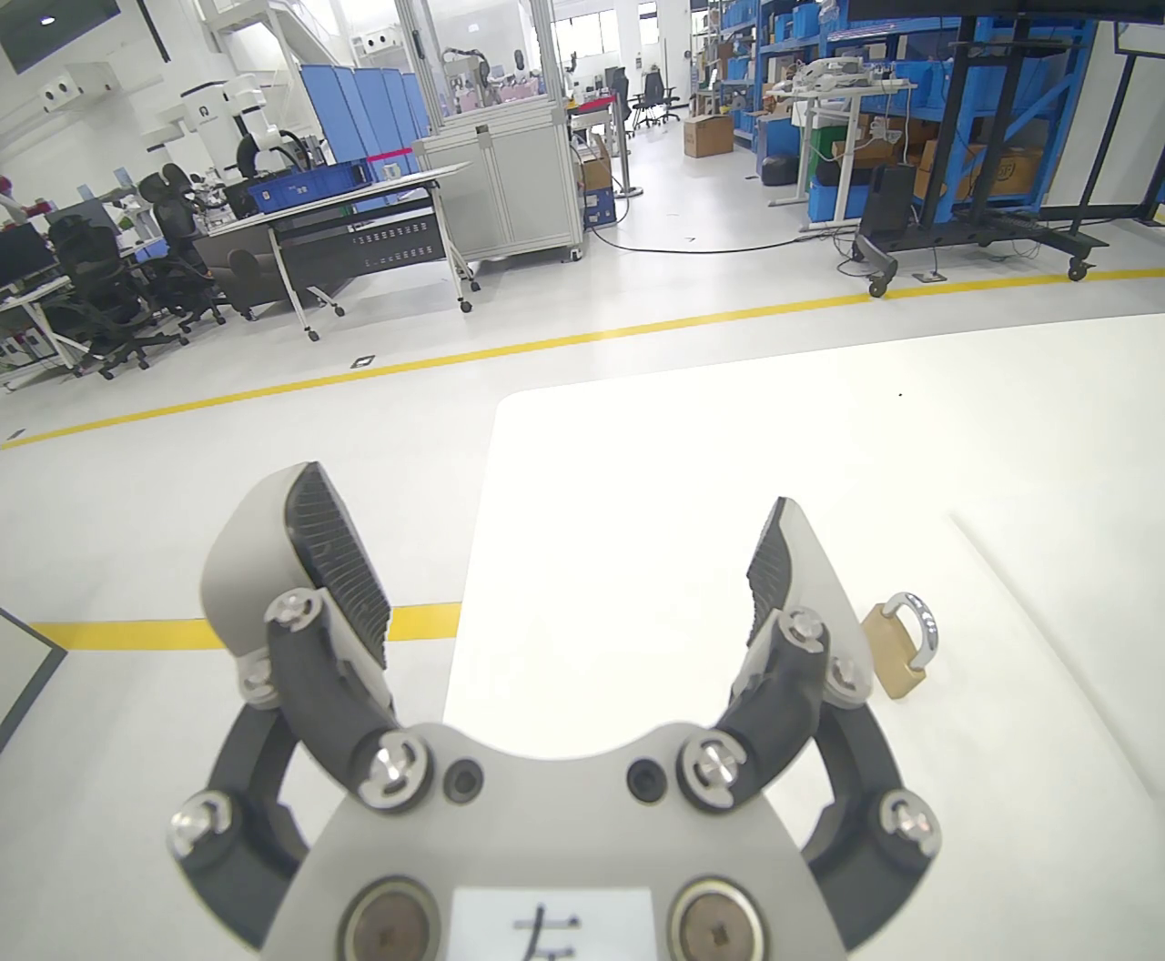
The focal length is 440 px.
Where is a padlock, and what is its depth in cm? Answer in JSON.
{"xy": [896, 650], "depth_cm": 24.0}
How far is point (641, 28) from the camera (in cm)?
532.0
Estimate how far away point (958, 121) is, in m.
1.85
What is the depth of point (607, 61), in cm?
555.8
